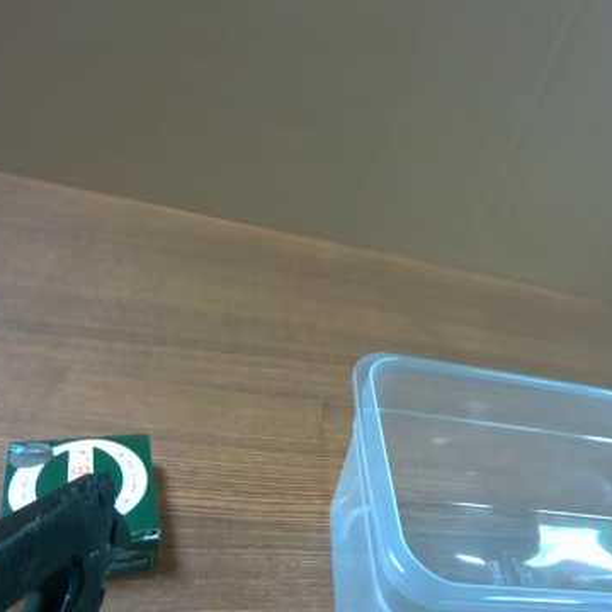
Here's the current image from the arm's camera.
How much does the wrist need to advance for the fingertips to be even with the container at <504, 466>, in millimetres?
189 mm.
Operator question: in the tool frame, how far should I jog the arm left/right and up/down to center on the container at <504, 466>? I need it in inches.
Right: 2.9 in / down: 6.5 in.
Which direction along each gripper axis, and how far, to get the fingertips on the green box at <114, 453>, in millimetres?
Left: 132 mm / down: 109 mm / forward: 138 mm.
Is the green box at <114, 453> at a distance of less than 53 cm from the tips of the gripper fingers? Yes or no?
Yes.
